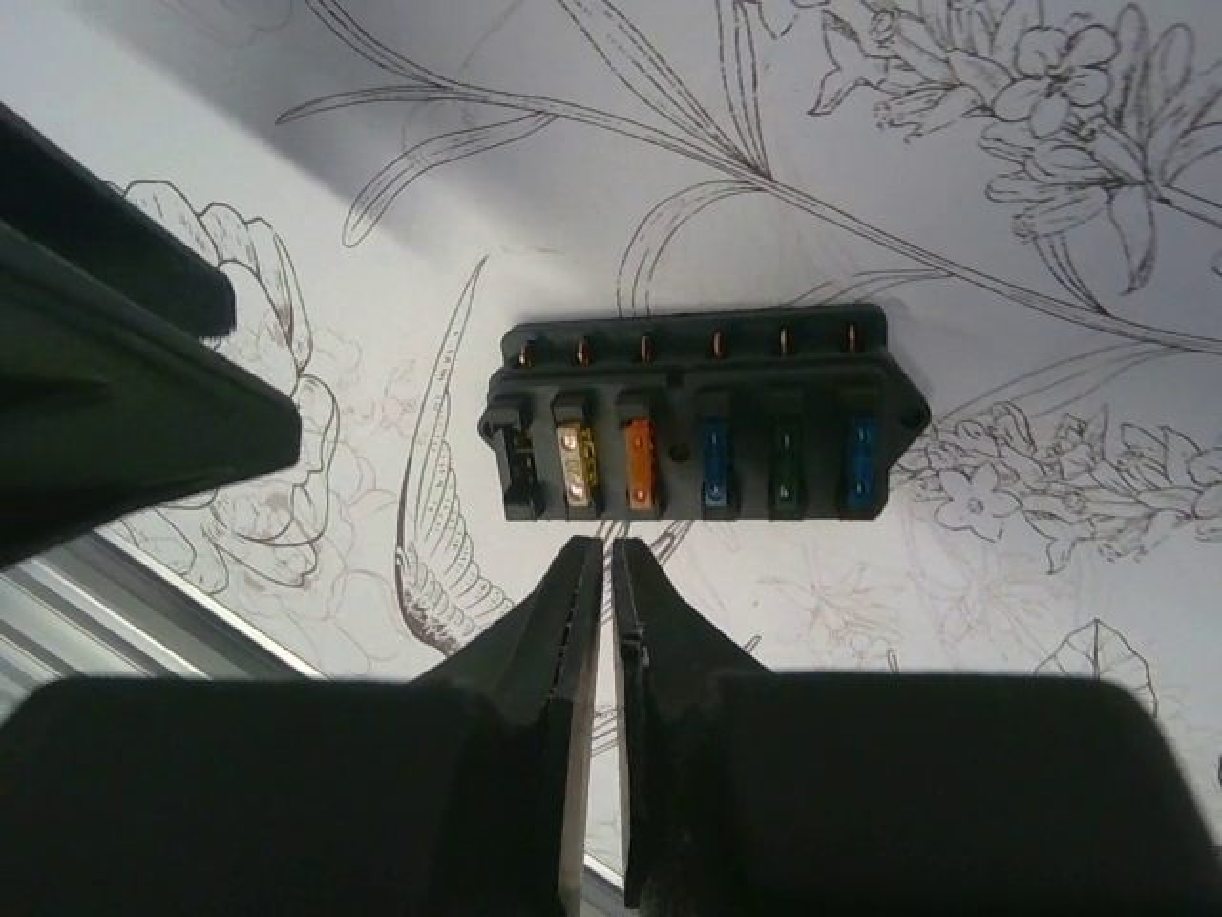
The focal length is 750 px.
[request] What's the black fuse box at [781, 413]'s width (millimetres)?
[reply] around 49 millimetres
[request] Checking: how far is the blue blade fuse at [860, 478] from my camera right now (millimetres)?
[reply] around 158 millimetres
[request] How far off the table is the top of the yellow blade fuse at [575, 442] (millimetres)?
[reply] around 36 millimetres
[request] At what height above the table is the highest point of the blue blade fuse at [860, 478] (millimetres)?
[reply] around 35 millimetres
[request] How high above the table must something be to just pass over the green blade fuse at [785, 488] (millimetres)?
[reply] around 35 millimetres
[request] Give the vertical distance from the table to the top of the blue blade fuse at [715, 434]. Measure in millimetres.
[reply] around 36 millimetres
